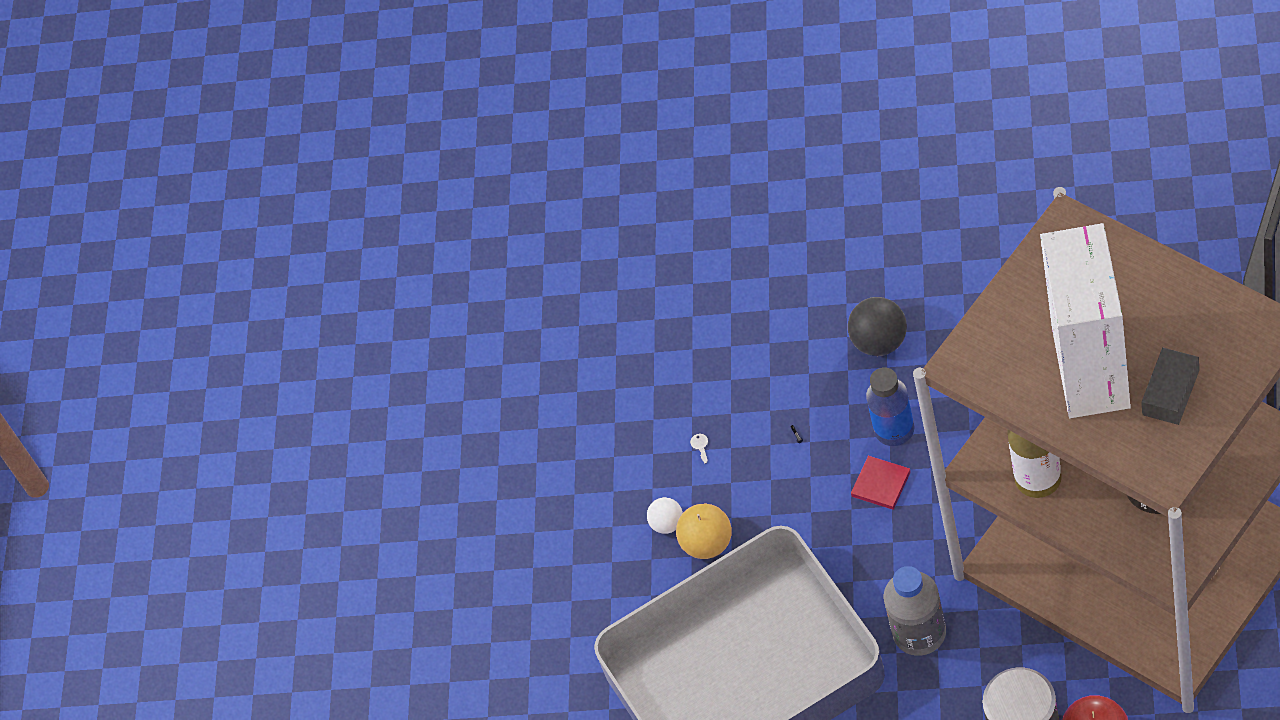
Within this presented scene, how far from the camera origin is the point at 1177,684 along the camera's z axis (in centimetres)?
327.7

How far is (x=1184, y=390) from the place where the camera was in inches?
116.14

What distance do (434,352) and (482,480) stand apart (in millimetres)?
187

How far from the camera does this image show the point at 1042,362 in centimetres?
302.3

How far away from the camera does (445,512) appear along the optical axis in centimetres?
356.0

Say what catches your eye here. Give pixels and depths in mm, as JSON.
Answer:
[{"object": "bin", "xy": [744, 642], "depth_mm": 3406}, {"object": "key", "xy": [700, 445], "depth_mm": 3542}]

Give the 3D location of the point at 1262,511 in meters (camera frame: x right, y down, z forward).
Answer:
(0.664, 0.162, 3.362)

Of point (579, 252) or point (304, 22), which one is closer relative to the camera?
point (579, 252)

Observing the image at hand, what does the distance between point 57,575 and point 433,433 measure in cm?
46.0

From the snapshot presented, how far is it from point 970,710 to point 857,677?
0.13m

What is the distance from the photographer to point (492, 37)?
3898 mm

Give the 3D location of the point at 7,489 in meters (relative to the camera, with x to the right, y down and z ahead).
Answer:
(-0.739, 0.151, 3.681)

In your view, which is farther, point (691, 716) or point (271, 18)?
point (271, 18)

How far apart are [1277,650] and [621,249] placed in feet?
2.98

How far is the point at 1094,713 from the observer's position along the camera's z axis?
322.5 centimetres

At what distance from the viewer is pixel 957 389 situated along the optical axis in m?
3.02

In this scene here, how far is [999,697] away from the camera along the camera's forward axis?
3204 millimetres

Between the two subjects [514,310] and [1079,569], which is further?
[514,310]
